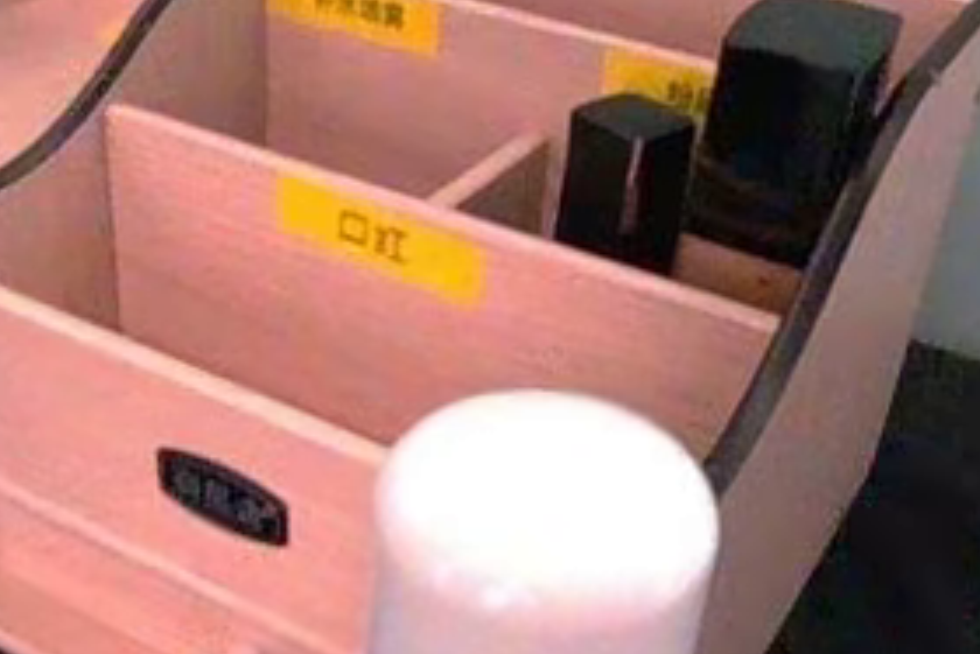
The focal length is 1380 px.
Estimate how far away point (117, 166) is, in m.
0.312
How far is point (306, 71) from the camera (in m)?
0.348
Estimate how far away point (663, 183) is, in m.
0.274
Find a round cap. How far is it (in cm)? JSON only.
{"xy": [540, 515], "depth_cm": 13.1}
